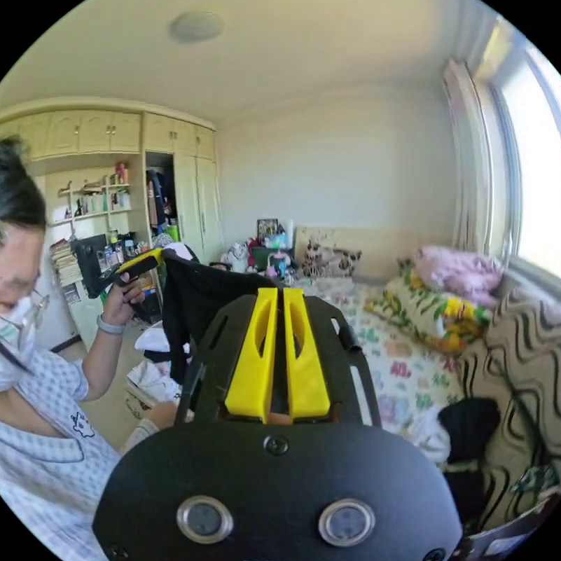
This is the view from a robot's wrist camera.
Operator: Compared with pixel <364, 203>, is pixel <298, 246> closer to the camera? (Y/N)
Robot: N
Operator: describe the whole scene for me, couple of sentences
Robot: It's a bright bedroom seen through a fisheye lens, with a bed covered in a floral sheet and piled bedding, a window on the right, and cream cabinets and shelves on the left. A person in glasses, a face mask and a light checked top holds a black and yellow tool near a dark cloth. A black gripper with yellow fingers fills the lower middle of the view.
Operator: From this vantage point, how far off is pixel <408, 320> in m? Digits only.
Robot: 1.23
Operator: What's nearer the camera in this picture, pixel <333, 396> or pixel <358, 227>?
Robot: pixel <333, 396>
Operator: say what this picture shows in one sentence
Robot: A wide-angle view of a cluttered bedroom, with a black and yellow gripper in front and a masked person on the left holding up a dark garment with a similar-looking tool.
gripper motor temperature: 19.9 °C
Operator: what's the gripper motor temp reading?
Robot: 19.9 °C
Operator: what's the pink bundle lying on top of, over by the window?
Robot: It's on top of a green, yellow and white patterned bundle of bedding.
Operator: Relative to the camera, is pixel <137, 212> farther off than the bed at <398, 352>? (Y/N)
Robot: Y
